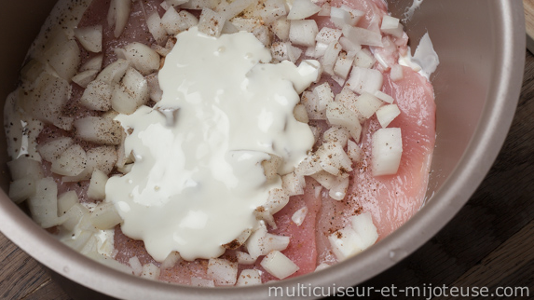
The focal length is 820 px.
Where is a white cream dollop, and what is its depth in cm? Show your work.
Position in the image: (209, 144)
Edges: (149, 252), (263, 46)
Apparent size = √((263 - 149)² + (252 - 46)²) = 235 px
True size ≈ 9.0 cm
Depth = focal length × true size / apparent size = 820 × 9.0 / 235 = 31.4 cm
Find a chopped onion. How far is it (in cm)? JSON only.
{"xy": [121, 8], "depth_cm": 34.2}
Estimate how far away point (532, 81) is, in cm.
33.1
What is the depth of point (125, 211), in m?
0.31
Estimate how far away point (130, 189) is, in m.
0.31
